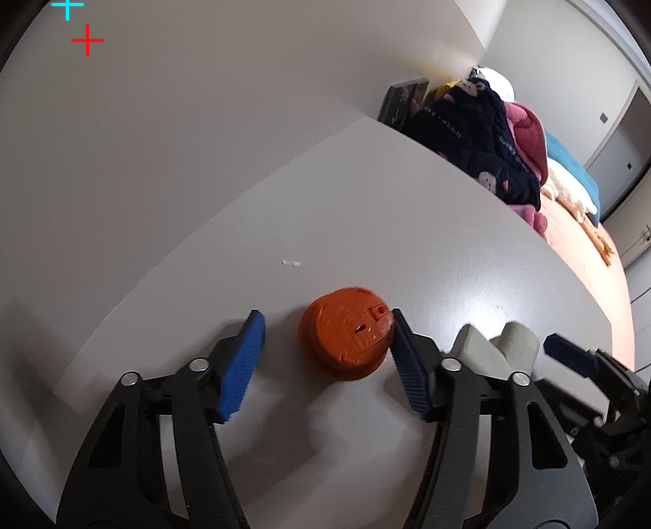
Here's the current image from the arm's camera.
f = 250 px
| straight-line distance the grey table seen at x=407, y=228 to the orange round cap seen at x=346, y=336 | 11.0 cm |
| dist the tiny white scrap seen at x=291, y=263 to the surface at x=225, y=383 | 8.6 cm |
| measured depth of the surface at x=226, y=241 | 14.5 cm |
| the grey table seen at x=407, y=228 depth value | 17.8 cm |
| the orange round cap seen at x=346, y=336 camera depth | 9.6 cm |
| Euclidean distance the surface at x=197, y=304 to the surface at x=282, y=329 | 4.9 cm |
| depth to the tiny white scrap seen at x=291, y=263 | 14.5 cm |
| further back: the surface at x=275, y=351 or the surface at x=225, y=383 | The surface at x=275, y=351 |
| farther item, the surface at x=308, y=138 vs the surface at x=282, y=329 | The surface at x=308, y=138 |
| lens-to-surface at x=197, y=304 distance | 12.2 cm |
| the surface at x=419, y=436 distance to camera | 10.4 cm |
